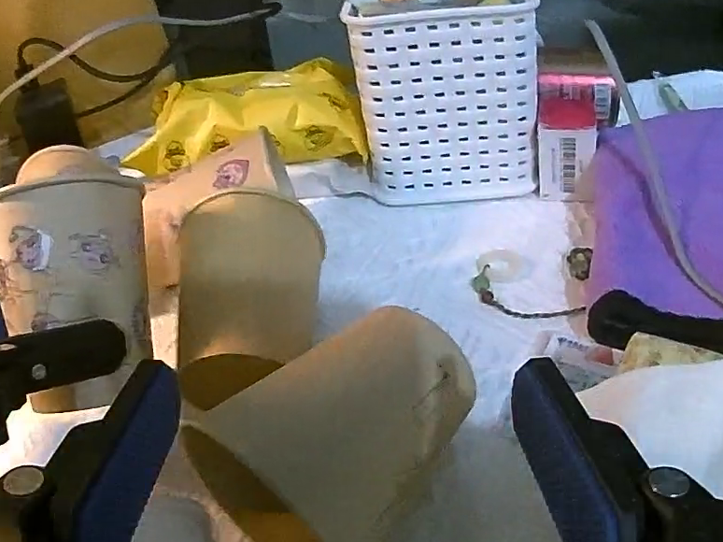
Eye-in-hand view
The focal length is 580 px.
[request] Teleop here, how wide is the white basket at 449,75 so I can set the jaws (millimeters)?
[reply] The real width of the white basket at 449,75 is roughly 95 mm.
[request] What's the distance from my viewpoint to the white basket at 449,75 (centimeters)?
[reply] From the viewpoint of this photo, the white basket at 449,75 is 28.9 cm away.
